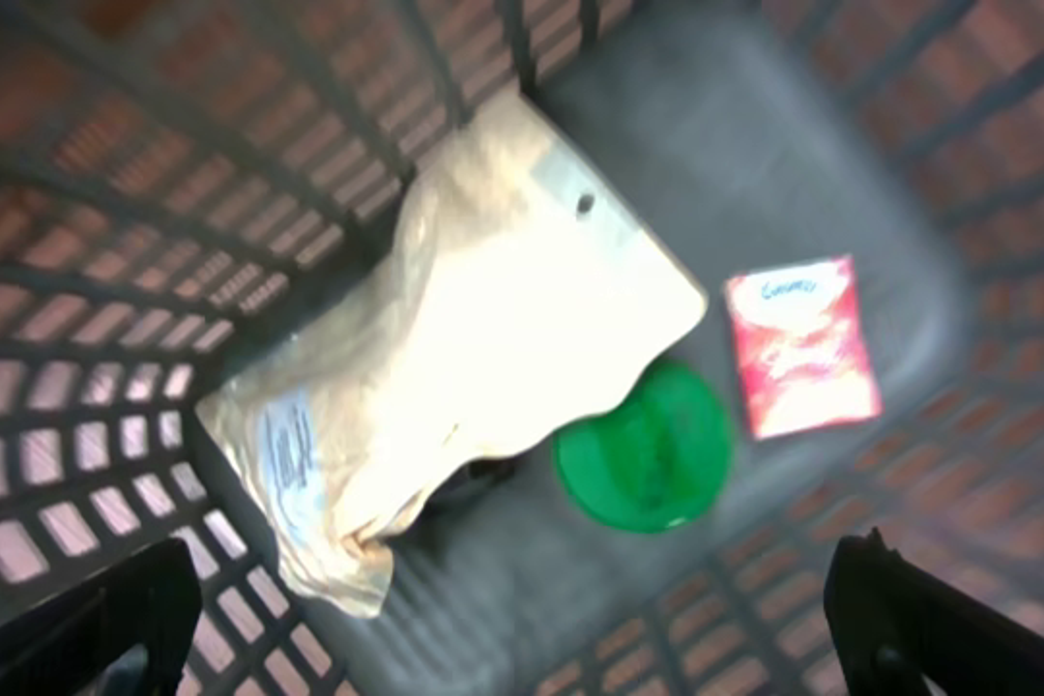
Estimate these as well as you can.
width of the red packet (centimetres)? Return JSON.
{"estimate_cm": 5.3}
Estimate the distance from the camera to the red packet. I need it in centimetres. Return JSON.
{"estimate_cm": 27.5}
